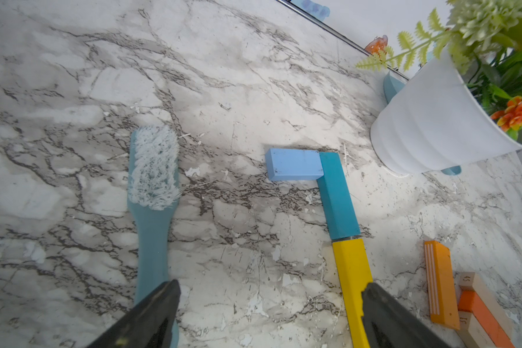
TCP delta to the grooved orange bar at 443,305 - Right: 0.196 meters; down: 0.130 meters; forward: 0.073 meters
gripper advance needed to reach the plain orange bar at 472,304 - 0.087 meters
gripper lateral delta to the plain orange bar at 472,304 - Right: 0.251 meters
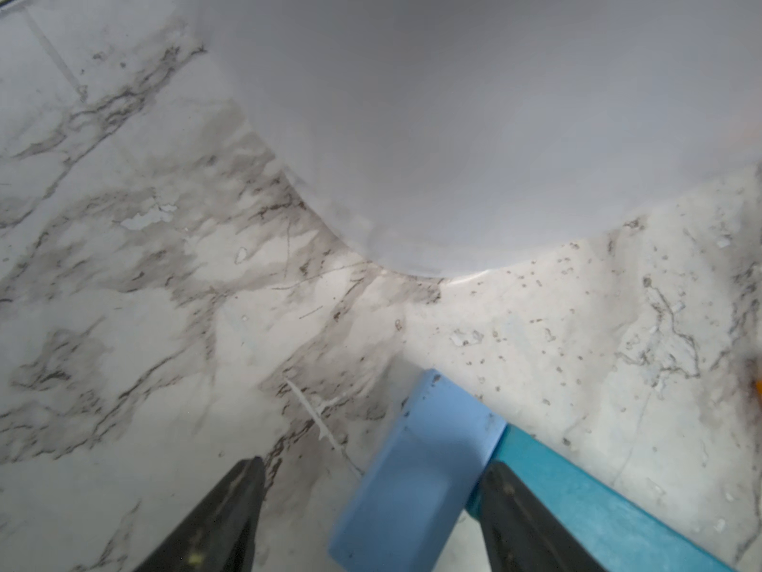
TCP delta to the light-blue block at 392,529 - Right: 0.008 meters; down: 0.016 meters; back: 0.006 meters
